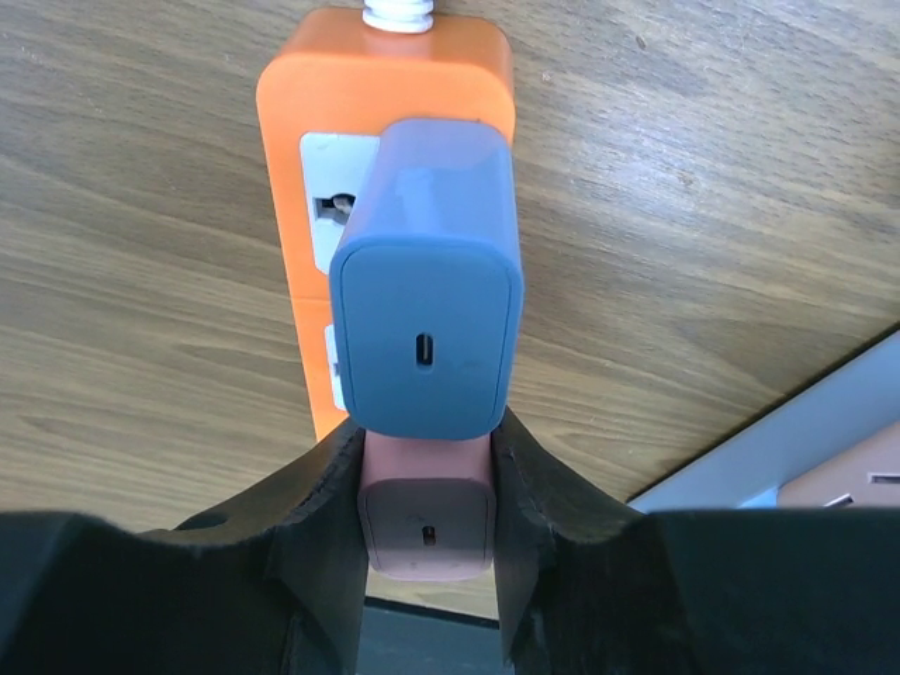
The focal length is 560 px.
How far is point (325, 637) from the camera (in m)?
0.09
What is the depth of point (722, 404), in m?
0.20
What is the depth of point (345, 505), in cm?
10.3
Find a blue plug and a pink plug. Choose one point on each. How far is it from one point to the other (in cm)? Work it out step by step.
Blue plug: pixel (426, 266), depth ≈ 7.9 cm
Pink plug: pixel (426, 491), depth ≈ 11.3 cm
Gap across the image ≈ 4.1 cm
Depth gap = 11.3 - 7.9 = 3.4 cm
Total distance = √(gap across the image² + depth gap²) = √(4.1² + 3.4²) = 5.3 cm
